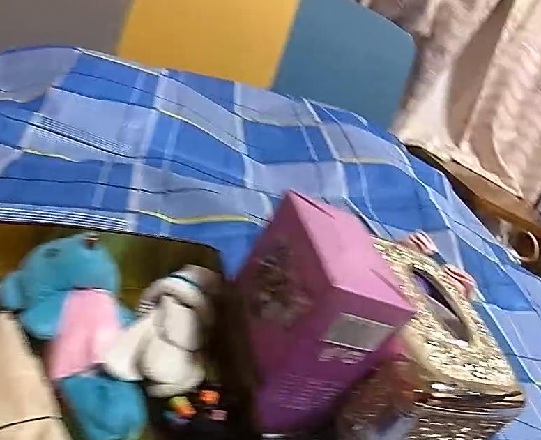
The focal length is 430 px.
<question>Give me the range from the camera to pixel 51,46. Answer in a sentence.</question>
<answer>Measured from the camera, pixel 51,46 is 69.2 cm away.</answer>
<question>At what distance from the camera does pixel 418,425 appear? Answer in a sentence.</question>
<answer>The distance from the camera to pixel 418,425 comes out to 21.4 cm.</answer>
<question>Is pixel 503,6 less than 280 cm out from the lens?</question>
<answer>yep</answer>
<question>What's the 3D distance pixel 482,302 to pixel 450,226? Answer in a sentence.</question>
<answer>A straight line from pixel 482,302 to pixel 450,226 would be 16.0 cm long.</answer>
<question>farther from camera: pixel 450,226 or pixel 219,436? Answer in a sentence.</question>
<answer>Of pixel 450,226 and pixel 219,436, the one sitting further away is pixel 450,226.</answer>
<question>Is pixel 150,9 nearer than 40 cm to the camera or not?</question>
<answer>nope</answer>
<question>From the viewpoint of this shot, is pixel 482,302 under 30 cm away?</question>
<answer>nope</answer>
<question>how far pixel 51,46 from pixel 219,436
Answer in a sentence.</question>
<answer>As the crow flies, pixel 51,46 to pixel 219,436 is 77.1 cm.</answer>
